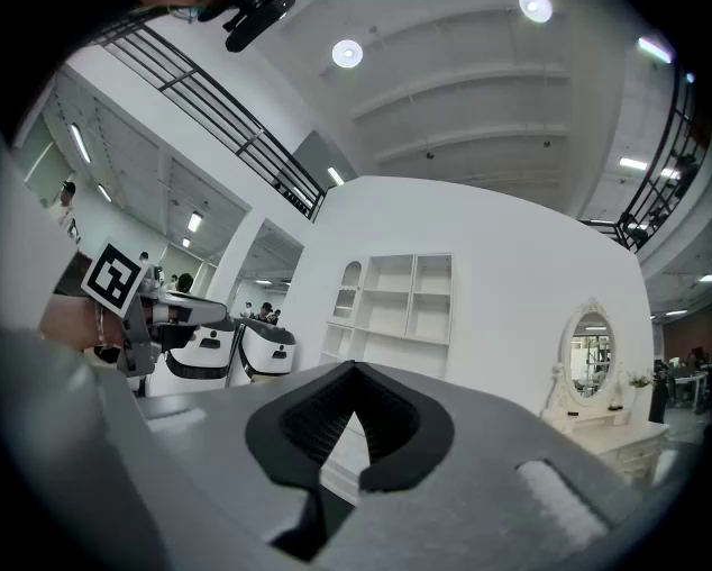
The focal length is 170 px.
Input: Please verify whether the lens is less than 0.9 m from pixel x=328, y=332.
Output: No.
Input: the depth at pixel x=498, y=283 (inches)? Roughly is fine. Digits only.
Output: 42
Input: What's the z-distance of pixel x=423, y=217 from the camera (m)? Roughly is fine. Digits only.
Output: 1.61
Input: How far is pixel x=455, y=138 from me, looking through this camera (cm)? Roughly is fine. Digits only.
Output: 288
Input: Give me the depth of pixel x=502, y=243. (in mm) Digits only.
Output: 1127
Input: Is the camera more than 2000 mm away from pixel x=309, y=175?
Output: Yes.
